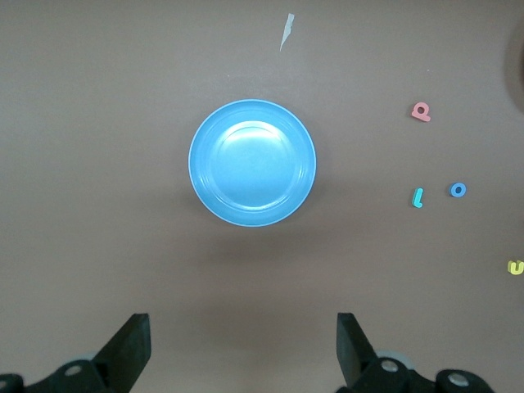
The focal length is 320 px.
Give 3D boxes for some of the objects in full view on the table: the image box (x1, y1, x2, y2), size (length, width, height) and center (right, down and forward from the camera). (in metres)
blue plate: [188, 99, 316, 227], [0.192, 0.192, 0.020], [-0.017, -0.052, 0.506] m

